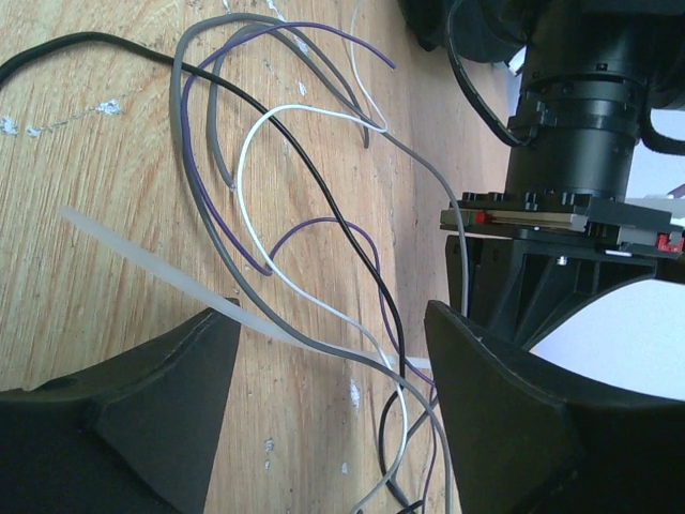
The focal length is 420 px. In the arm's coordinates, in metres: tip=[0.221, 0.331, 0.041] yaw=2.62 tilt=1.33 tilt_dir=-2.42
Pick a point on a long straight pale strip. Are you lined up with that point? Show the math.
Long straight pale strip: pixel (148, 261)
Where the gripper would land, going straight down: (265, 319)
Gap right in the picture: about -0.049 m
Gap up in the picture: about 0.012 m
Picture right, in the arm's axes = (cos(yaw), sin(yaw)) = (cos(2.62), sin(2.62)) = (-0.867, 0.498)
Picture up, in the arm's axes = (-sin(yaw), cos(yaw)) = (-0.498, -0.867)
Move = gap right * picture right + gap up * picture up = -0.049 * (-0.867, 0.498) + 0.012 * (-0.498, -0.867) = (0.037, -0.035) m
New position = tip + move = (0.221, 0.331) + (0.037, -0.035) = (0.258, 0.296) m
Length of the move = sqrt(0.037^2 + (-0.035)^2) = 0.051 m
Lined up (within 0.02 m)? 0.051 >= 0.02, so no
